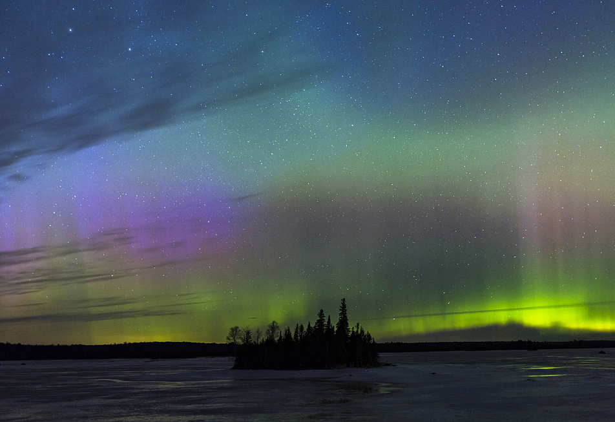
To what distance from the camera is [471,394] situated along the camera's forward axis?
51656mm

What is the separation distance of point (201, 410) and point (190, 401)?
8.19 m

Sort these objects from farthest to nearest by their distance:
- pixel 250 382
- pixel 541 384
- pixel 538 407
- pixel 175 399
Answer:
pixel 250 382 > pixel 541 384 > pixel 175 399 > pixel 538 407

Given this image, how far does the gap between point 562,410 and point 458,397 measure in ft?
39.1

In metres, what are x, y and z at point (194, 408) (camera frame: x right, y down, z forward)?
(-9.25, 16.14, 43.25)

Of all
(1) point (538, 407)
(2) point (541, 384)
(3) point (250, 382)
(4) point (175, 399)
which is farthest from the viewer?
(3) point (250, 382)

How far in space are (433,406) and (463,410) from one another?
121 inches

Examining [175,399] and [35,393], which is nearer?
[175,399]

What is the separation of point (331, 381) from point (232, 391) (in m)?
20.2

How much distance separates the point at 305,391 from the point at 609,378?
138 feet

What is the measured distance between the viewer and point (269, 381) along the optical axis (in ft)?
255

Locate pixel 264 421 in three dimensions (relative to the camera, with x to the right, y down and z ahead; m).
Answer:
(-2.82, 13.83, 34.78)

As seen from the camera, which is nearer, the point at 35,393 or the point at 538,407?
the point at 538,407

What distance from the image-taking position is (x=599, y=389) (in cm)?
5434

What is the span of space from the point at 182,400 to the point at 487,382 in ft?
127

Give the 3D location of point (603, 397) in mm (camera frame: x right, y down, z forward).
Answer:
(26188, 16450, 46844)

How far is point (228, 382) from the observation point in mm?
77875

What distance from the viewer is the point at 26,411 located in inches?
1734

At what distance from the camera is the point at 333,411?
39125 mm

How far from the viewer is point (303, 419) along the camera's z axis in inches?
1380

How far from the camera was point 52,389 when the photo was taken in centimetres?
7050

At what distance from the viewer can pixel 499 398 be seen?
1880 inches

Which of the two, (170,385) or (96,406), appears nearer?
(96,406)
